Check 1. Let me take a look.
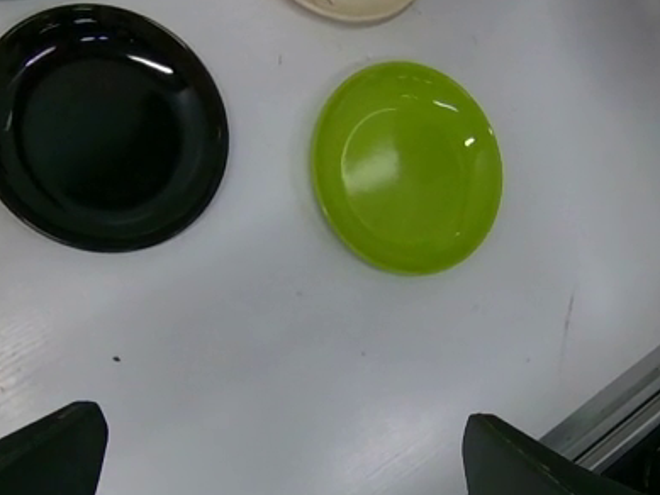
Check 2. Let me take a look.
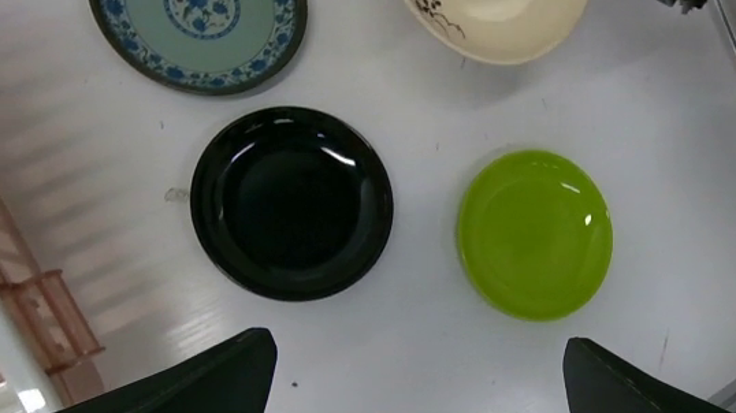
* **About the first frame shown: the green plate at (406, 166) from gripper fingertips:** 37.0 cm.
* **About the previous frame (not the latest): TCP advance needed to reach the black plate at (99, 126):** 28.0 cm.
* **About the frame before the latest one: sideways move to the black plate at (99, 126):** Left: 12.4 cm.
